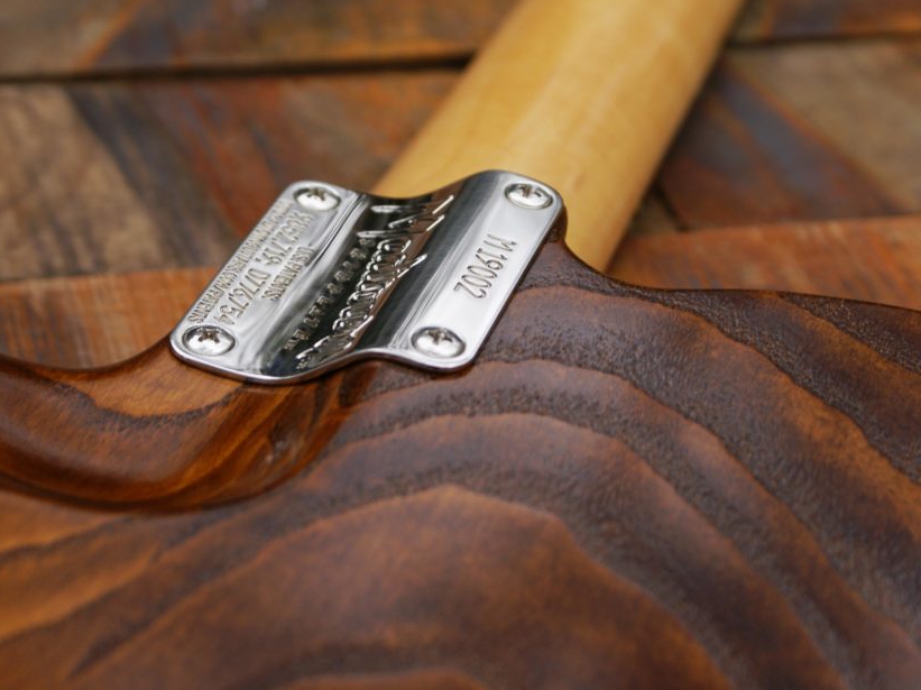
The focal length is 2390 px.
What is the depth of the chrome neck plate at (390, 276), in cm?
40.3
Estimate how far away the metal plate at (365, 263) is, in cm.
40.3
